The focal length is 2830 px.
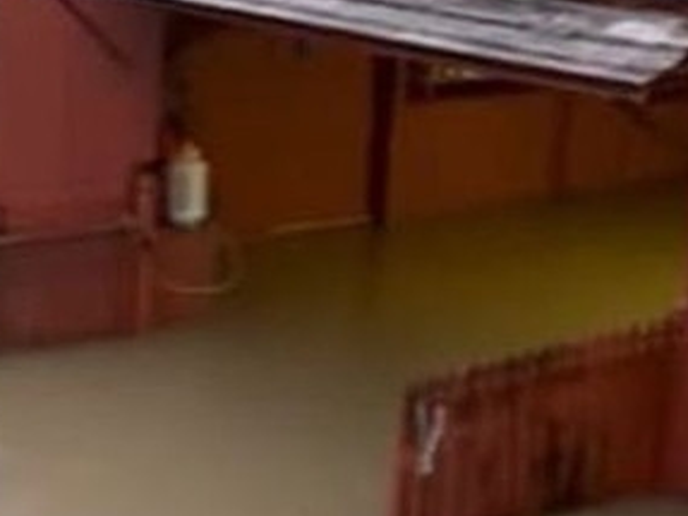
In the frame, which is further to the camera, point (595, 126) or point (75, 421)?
point (595, 126)

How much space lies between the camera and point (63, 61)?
15346mm

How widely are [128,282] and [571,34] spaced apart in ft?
11.7

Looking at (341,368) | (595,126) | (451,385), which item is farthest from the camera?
(595,126)

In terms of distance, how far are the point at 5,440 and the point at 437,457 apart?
2443 millimetres

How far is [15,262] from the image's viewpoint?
14.9 metres

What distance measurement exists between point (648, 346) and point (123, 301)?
340 cm

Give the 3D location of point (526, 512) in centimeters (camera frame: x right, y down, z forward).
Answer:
(83, 115, 1290)

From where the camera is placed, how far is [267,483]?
13238mm

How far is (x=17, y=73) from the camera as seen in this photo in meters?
15.5

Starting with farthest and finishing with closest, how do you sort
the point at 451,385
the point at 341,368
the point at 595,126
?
the point at 595,126 → the point at 341,368 → the point at 451,385

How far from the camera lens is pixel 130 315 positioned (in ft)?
50.2

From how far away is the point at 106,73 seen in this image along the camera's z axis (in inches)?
602

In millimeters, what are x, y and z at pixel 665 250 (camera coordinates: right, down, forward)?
(1987, -44, 17636)

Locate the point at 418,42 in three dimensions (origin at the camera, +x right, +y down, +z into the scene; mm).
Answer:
(338, -984, 12941)

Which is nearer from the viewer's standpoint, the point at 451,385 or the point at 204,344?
the point at 451,385

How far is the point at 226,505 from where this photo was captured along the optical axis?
12.9 meters

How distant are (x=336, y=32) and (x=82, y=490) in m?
2.44

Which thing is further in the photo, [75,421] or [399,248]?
[399,248]

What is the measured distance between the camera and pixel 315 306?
16009mm

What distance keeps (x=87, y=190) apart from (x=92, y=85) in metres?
0.58

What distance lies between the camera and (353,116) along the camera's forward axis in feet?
57.2

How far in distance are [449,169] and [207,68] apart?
2.26m
